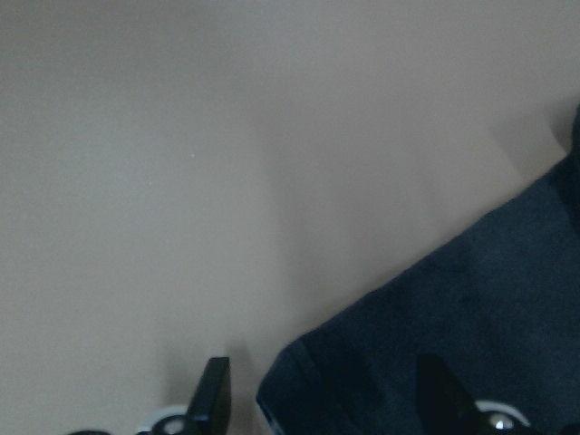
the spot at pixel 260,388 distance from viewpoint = 16 centimeters
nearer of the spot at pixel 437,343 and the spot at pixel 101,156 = The spot at pixel 437,343
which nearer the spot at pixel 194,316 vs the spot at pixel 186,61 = The spot at pixel 194,316
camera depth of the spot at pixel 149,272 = 18 centimeters
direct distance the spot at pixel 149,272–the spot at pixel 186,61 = 12 centimeters
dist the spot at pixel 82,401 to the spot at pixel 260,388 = 6 centimeters
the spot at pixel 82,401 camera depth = 15 centimeters
